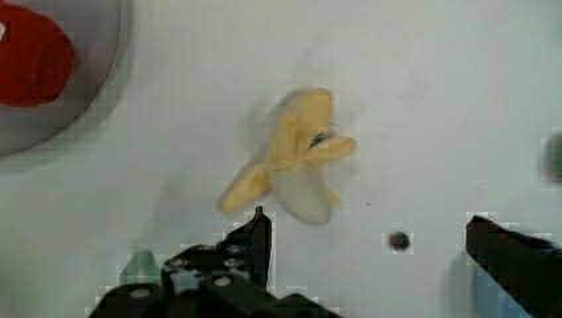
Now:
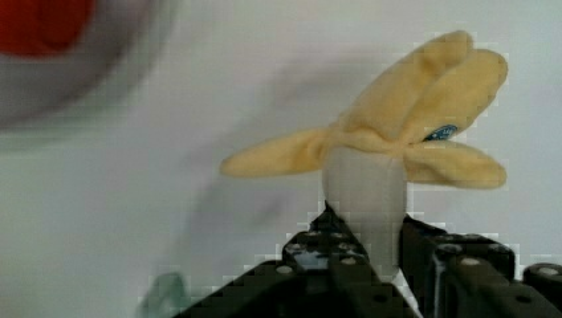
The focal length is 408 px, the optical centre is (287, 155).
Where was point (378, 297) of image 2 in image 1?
on the gripper
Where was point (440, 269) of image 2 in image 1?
on the gripper
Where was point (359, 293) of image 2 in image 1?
on the gripper
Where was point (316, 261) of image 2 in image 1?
on the gripper
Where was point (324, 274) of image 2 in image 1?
on the gripper
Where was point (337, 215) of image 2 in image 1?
on the gripper
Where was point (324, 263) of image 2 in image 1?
on the gripper
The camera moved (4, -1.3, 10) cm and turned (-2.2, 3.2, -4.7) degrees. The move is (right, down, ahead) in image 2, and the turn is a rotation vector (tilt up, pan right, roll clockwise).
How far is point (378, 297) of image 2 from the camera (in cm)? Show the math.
In image 1: it moves with the camera, so can't triangulate
Depth ≈ 8.7 cm
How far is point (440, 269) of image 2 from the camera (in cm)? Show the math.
In image 1: it moves with the camera, so can't triangulate
Depth ≈ 12.6 cm
